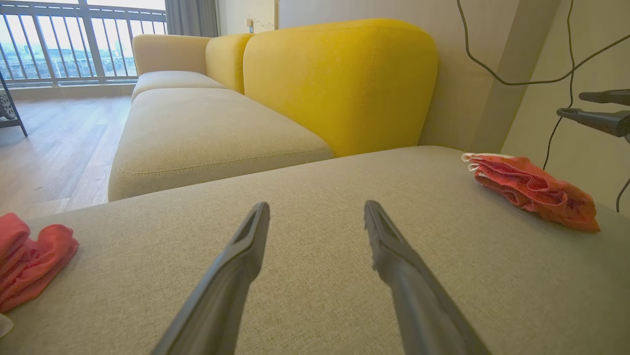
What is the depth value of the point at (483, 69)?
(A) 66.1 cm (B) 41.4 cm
(A) 66.1 cm
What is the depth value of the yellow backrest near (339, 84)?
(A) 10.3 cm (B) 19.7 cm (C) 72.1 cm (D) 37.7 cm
(C) 72.1 cm
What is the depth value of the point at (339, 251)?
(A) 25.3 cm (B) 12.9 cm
(A) 25.3 cm
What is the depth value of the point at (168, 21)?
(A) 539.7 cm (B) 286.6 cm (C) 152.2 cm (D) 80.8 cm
(B) 286.6 cm
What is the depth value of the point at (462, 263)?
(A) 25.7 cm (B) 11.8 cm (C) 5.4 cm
(A) 25.7 cm
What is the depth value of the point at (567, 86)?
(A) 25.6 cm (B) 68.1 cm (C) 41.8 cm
(B) 68.1 cm
